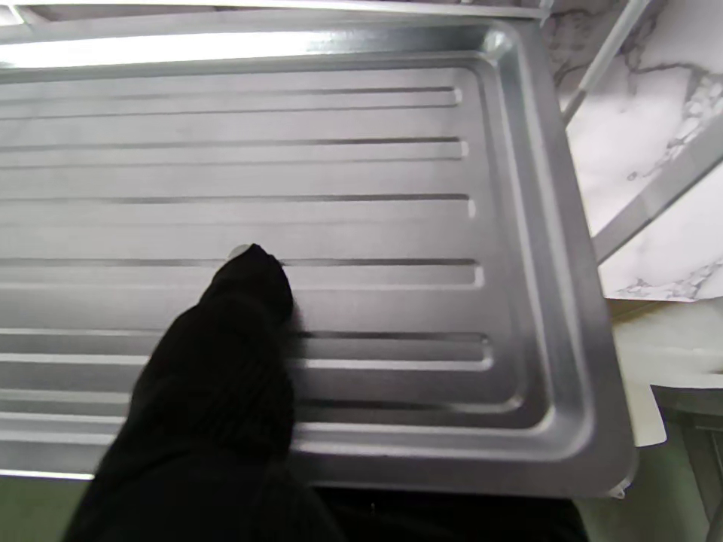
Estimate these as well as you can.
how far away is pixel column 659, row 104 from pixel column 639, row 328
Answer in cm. 61.6 cm
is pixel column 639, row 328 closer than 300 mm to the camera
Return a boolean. false
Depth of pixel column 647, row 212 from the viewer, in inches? 11.1 in
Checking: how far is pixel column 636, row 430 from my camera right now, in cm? 62.7 cm
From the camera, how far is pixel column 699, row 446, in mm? 633 mm
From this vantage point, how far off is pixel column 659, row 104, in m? 0.207 m
